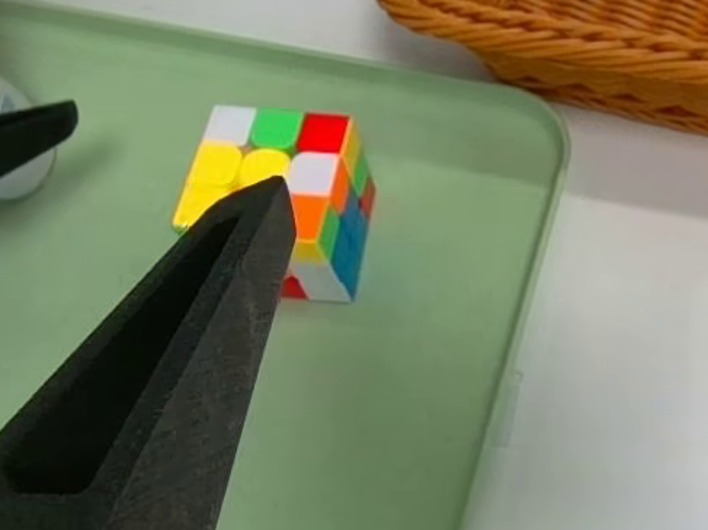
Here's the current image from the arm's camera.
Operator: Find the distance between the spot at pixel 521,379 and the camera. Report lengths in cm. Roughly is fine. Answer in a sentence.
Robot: From where the picture was taken, the spot at pixel 521,379 is about 37 cm away.
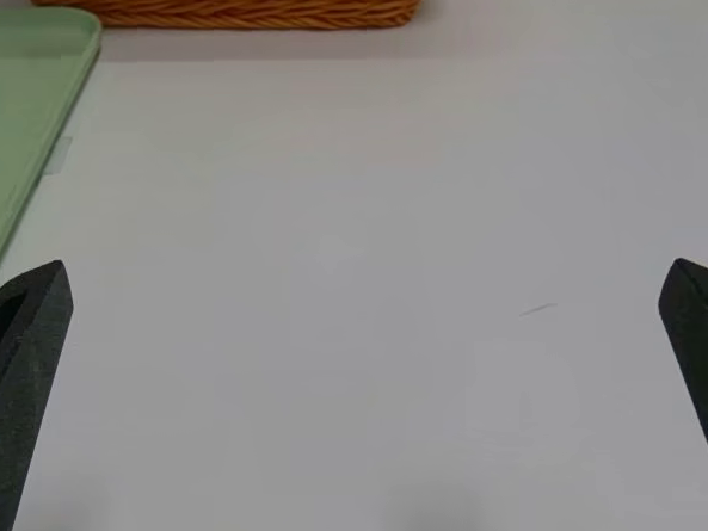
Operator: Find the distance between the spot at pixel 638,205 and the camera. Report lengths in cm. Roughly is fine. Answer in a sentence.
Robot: From where the picture was taken, the spot at pixel 638,205 is about 32 cm away.
